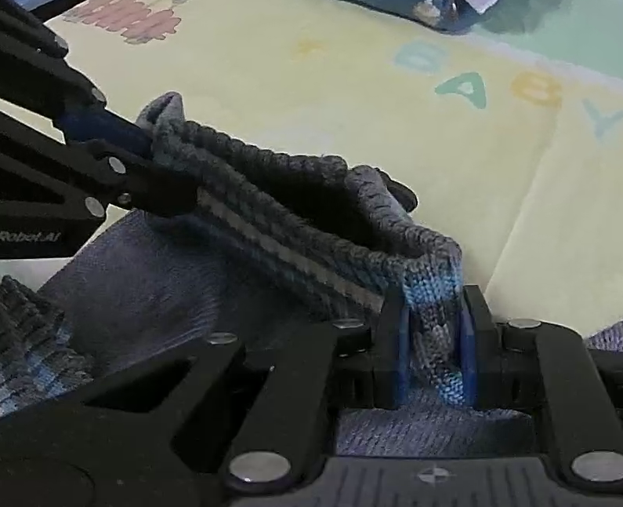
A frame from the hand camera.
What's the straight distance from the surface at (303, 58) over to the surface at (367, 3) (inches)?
3.4
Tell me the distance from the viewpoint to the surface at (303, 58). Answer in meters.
0.388
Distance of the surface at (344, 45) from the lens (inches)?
15.7
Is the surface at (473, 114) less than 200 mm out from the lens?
nope
